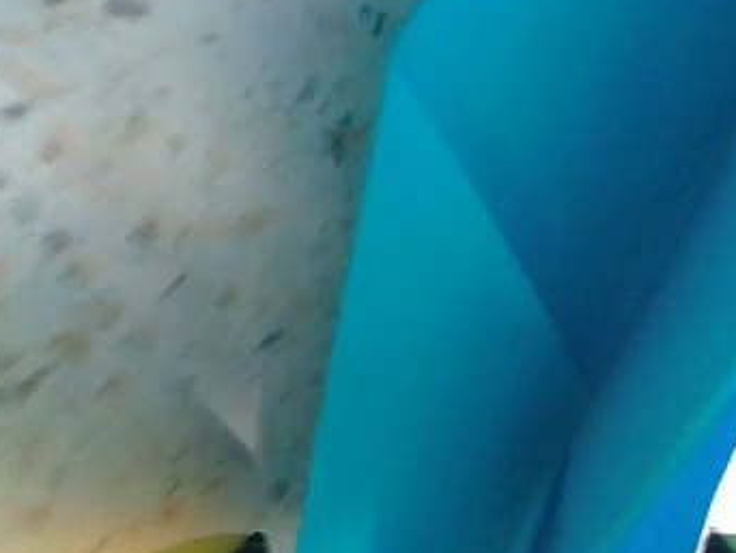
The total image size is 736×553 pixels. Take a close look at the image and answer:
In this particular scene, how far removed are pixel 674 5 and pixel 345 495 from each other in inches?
2.56

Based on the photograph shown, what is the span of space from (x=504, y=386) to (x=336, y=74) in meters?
0.04

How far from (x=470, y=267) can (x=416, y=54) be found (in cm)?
2.3

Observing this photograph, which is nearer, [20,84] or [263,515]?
[20,84]

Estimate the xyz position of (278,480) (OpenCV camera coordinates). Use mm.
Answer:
(-10, 24, 102)

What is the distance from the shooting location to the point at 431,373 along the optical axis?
9.3cm

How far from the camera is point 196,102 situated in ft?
0.24

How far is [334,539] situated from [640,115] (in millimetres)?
60

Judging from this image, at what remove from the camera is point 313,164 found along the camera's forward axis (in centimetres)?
8.2

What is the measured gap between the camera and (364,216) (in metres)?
0.08

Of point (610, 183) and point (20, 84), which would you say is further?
point (610, 183)

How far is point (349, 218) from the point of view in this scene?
0.09 m

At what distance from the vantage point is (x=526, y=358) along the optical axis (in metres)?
0.10

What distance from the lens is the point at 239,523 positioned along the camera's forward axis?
0.10m

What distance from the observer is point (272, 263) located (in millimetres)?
85

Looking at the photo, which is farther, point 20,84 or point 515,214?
point 515,214

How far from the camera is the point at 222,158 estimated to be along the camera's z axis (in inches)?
3.04

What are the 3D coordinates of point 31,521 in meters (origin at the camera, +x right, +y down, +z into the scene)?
(-0.033, 0.024, 0.087)

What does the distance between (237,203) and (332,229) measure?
1.1 cm

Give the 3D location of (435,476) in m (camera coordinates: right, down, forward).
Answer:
(0.008, 0.024, 0.101)
